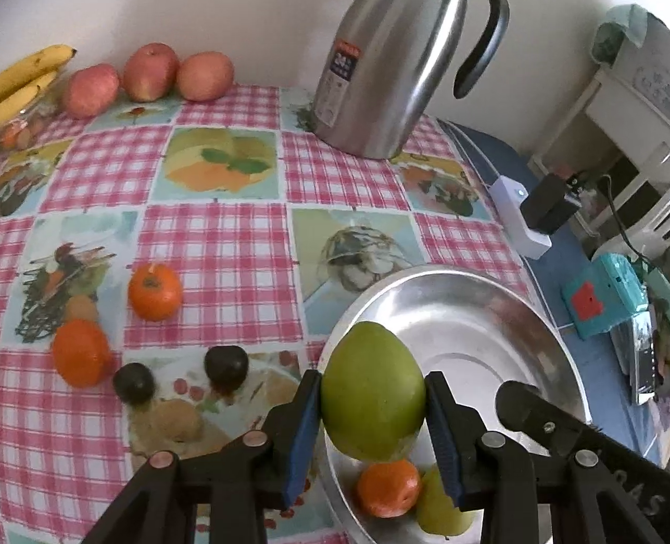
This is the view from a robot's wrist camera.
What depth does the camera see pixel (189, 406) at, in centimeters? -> Approximately 14.7 cm
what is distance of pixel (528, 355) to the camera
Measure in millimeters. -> Approximately 235 mm
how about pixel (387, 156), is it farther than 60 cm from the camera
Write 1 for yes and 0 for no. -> 0
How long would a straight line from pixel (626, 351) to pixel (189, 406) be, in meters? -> Approximately 0.485 m
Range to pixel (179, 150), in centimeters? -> Approximately 27.1 cm
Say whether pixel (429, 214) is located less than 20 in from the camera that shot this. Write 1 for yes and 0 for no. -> 1
